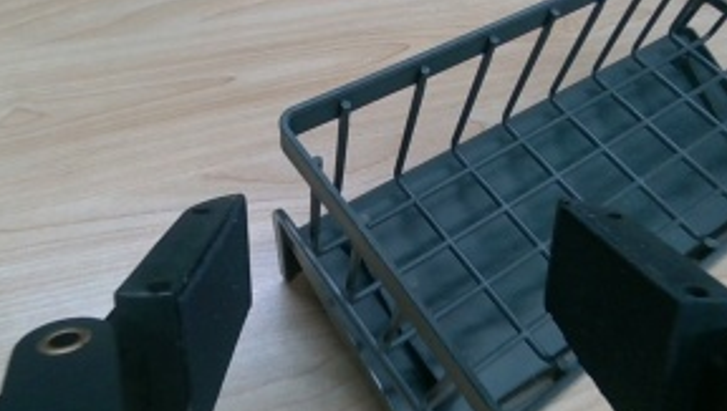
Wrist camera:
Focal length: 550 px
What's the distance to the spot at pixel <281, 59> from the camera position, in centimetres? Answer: 29.5 centimetres
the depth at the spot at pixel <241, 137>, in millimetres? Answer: 266 millimetres
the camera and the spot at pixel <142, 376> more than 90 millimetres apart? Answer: No
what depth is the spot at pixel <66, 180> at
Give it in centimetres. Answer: 24.4 centimetres
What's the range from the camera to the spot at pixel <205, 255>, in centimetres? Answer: 8.1 centimetres
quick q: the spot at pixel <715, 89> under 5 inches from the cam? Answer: No
